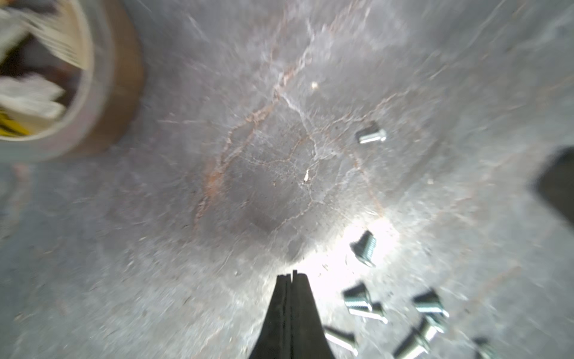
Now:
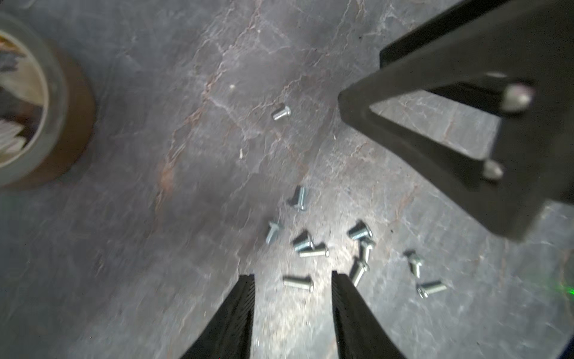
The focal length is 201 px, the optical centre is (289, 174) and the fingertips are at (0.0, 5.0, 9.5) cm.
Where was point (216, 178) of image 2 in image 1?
[271, 198]
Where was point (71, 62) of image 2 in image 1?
[122, 13]
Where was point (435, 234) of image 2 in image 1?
[521, 328]
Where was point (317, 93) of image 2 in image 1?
[425, 117]
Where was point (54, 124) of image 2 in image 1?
[97, 97]
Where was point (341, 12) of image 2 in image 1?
[492, 5]
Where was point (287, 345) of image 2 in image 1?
out of view
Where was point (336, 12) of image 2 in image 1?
[485, 3]
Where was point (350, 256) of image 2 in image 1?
[407, 324]
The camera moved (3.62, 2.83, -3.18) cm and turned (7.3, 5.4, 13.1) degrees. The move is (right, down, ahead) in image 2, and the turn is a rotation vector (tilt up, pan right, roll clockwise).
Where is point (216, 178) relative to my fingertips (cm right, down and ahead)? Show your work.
In image 1: (271, 198)
Lens distortion: small
With the camera's turn undone = (271, 198) rotated by (-7.3, -5.4, -13.1) degrees = (260, 231)
Parallax in y = 231 - 178 = 53 px
Pixels from centre = 231 - 174 = 57 px
Depth = (focal length * move down - pixels from centre * move ahead) / parallax = (201 * 2.83 - 57 * (-3.18)) / 53 = (568.83 - (-181.26)) / 53 = 750.09 / 53 = 14.2 cm
Right of the camera = (x - centre x) * depth / focal length = (216 - 289) * 14.2 / 201 = -5.2 cm
Down from the camera = (y - centre y) * depth / focal length = (178 - 174) * 14.2 / 201 = 0.3 cm
From the fingertips = (right, down, depth) - fingertips = (-5.2, 0.3, 14.2) - (0.0, 5.0, 9.5) = (-5.2, -4.7, 4.7) cm
Between the fingers? no
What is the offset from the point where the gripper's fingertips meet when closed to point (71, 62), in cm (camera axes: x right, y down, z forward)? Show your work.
In image 1: (122, 13)
Lens distortion: small
With the camera's turn undone = (122, 13) rotated by (-7.3, -5.4, -13.1) degrees = (72, 82)
Parallax in y = 82 - 62 = 20 px
Pixels from centre = 82 - 174 = -92 px
Depth = (focal length * move down - pixels from centre * move ahead) / parallax = (201 * 2.83 - (-92) * (-3.18)) / 20 = (568.83 - 292.56) / 20 = 276.27 / 20 = 13.8 cm
Right of the camera: about -15.1 cm
Down from the camera: about -7.3 cm
From the fingertips = (right, down, depth) - fingertips = (-15.1, -7.3, 13.8) - (0.0, 5.0, 9.5) = (-15.1, -12.3, 4.3) cm
Between the fingers? no
